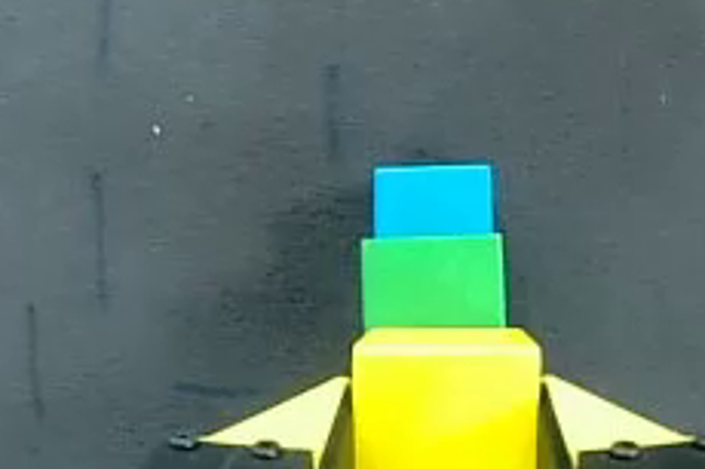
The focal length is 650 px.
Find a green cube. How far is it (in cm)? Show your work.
Position in the image: (418, 280)
Edges: (362, 283), (503, 280)
Size in the image = √((503 - 362)² + (283 - 280)²) = 141 px
Real size ≈ 3.0 cm
Depth = focal length · real size / size in the image = 650 · 3.0 / 141 = 13.8 cm
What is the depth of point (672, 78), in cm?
20.1
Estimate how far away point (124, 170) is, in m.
0.199
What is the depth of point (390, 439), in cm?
10.1
